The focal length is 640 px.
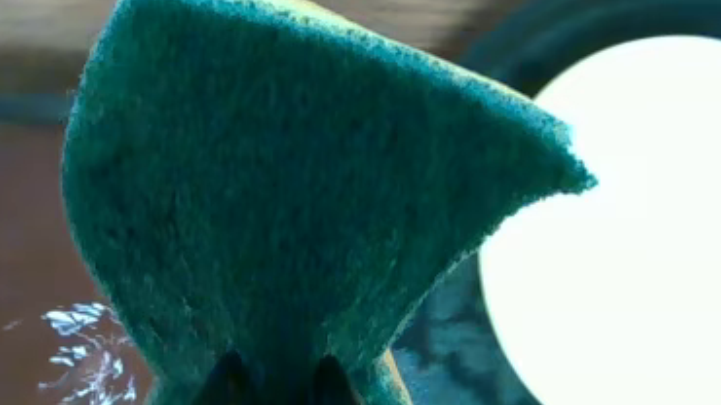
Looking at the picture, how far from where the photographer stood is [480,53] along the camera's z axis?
0.289 metres

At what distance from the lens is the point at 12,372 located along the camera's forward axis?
25.1 cm

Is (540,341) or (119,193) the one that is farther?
(540,341)

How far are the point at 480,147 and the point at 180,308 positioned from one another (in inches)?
1.93

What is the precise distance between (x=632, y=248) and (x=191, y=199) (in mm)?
269

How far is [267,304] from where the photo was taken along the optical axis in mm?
89

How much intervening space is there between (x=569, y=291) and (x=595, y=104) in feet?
0.283

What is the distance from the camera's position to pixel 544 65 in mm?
305

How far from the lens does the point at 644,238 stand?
312mm

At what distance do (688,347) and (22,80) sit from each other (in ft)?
1.065

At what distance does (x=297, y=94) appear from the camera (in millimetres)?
83

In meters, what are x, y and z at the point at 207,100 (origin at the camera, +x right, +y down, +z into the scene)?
(-0.021, -0.014, 0.082)

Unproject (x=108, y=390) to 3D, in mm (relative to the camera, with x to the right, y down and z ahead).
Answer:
(-107, 80, 260)

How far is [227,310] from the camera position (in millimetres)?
90

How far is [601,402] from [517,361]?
44mm

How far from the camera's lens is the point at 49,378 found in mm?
255

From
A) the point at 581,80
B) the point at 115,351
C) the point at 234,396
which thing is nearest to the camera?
the point at 234,396

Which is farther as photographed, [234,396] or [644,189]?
[644,189]

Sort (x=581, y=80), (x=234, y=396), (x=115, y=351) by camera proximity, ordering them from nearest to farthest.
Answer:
(x=234, y=396) < (x=115, y=351) < (x=581, y=80)

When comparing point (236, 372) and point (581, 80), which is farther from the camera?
point (581, 80)

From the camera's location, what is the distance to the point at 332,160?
0.281 ft

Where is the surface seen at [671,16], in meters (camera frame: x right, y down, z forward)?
(0.145, -0.088, 0.314)
